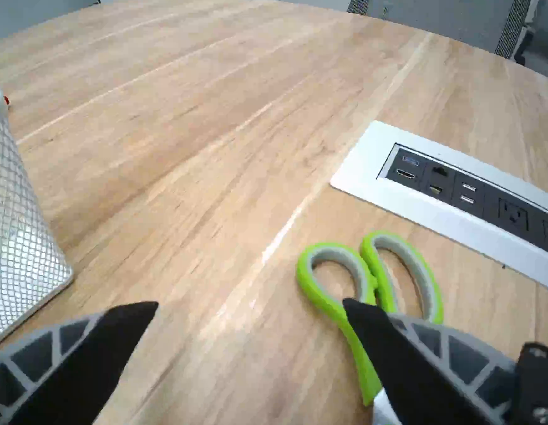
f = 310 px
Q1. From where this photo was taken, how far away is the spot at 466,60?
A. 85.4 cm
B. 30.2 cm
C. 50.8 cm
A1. C

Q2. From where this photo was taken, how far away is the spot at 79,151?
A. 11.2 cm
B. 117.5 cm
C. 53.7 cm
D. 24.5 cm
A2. D

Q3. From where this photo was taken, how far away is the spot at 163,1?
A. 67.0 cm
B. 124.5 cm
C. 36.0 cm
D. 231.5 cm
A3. A

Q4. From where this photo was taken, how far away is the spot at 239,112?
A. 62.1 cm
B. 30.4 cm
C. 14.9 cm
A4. B

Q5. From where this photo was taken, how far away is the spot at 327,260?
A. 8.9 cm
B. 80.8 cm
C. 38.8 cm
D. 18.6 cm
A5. D

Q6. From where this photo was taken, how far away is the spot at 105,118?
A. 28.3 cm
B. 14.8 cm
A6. A

